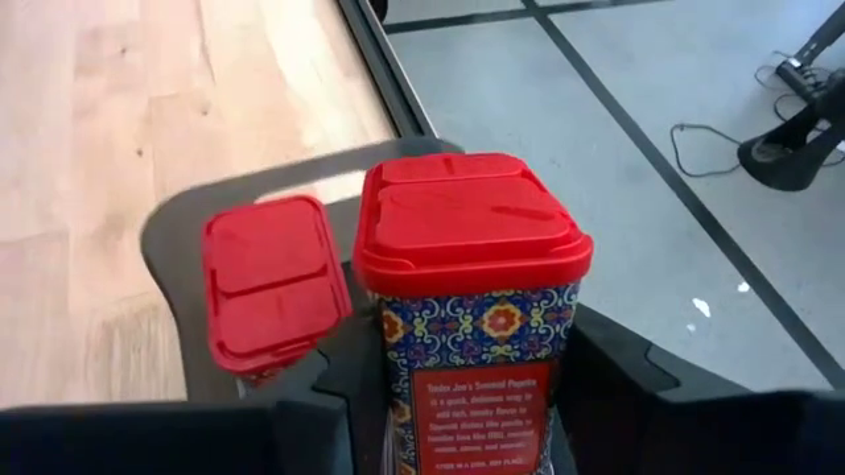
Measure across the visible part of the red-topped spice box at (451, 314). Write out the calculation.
Actual size ~ 3.7 cm
Opposite edges: (380, 314), (573, 314)
Size in pixels = 573 - 380 = 193 px
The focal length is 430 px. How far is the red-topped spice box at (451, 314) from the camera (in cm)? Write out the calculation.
Depth = focal length * actual size / size in pixels = 430 * 3.7 / 193 = 8.2 cm
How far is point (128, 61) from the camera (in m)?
0.321
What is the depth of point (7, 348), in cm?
20.8
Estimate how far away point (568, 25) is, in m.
1.912
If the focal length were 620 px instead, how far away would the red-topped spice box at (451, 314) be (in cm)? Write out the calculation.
Depth = focal length * actual size / size in pixels = 620 * 3.7 / 193 = 11.9 cm
